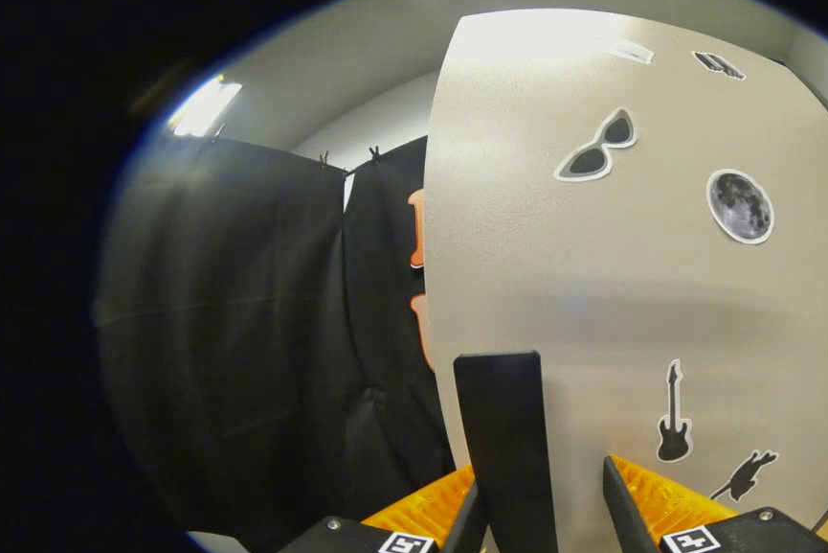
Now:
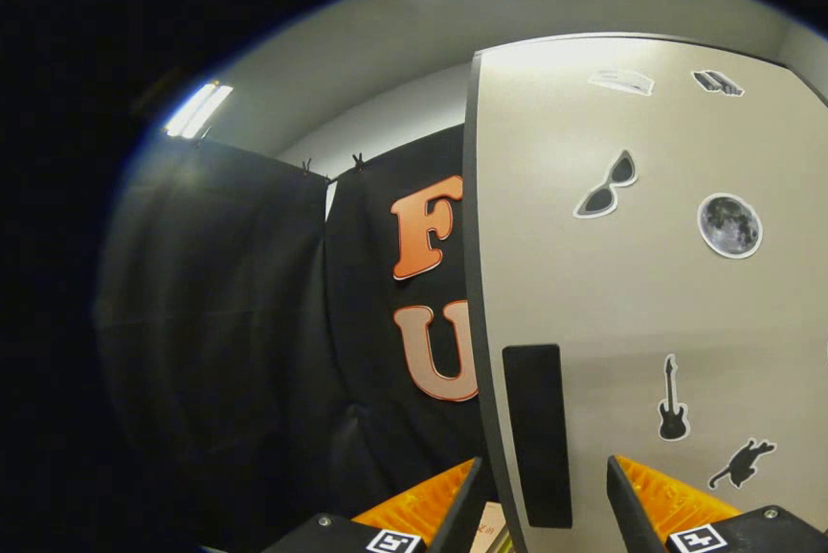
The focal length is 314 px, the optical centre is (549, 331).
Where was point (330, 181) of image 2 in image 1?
[348, 173]
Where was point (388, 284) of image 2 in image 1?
[404, 271]
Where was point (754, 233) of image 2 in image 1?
[766, 217]
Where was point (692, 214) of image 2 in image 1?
[700, 188]
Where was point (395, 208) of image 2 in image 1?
[412, 199]
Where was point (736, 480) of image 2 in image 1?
[735, 495]
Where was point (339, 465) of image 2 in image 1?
[353, 450]
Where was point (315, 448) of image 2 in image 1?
[330, 432]
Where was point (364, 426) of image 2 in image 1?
[380, 411]
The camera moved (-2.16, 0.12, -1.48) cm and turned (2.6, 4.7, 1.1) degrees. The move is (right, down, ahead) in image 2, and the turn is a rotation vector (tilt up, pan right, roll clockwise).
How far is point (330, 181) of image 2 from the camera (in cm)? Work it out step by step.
Same point in image 1: (348, 173)
Lens distortion: too large to triangulate
Depth by eye: about 94.8 cm
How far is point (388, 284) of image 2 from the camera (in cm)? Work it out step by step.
Same point in image 1: (404, 271)
Lens distortion: too large to triangulate
Depth by eye: about 85.0 cm
